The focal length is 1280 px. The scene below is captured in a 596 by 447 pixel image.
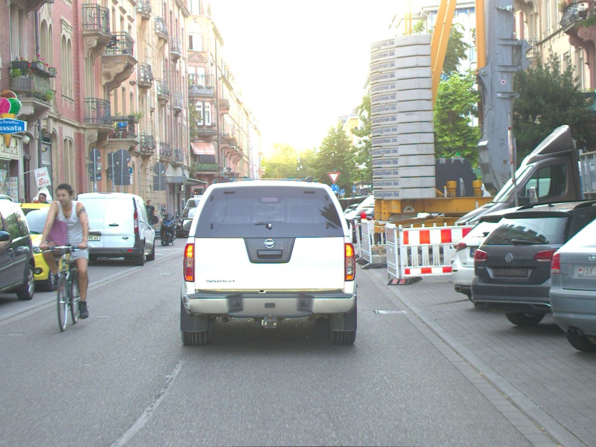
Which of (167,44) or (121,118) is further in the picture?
(167,44)

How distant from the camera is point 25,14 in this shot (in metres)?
37.4

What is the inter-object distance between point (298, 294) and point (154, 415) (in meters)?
3.59

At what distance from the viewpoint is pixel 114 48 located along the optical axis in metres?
50.4

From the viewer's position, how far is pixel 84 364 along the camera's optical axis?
39.4 ft

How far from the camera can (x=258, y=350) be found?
13.2 meters

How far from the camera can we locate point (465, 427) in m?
8.60

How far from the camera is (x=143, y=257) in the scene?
31867 mm

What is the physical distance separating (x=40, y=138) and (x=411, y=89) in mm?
11719

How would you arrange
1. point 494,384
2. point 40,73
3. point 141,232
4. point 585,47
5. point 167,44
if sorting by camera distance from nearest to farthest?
point 494,384 → point 141,232 → point 40,73 → point 585,47 → point 167,44

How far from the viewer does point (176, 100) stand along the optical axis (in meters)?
75.6

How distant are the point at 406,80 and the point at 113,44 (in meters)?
21.2

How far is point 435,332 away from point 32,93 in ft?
79.8

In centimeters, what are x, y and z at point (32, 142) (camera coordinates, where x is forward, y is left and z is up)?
(3729, 776, 234)

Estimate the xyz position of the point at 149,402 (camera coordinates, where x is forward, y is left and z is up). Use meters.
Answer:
(9.69, 1.13, -1.35)

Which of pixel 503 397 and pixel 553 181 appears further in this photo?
pixel 553 181

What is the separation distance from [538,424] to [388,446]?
1364mm

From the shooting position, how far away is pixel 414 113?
1257 inches

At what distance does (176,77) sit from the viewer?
7802 cm

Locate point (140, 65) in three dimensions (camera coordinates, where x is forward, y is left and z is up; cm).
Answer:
(5498, 678, 677)

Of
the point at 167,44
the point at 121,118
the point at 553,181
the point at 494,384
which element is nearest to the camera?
the point at 494,384

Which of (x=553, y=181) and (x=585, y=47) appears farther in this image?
(x=585, y=47)

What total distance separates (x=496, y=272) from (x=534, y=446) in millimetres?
6598
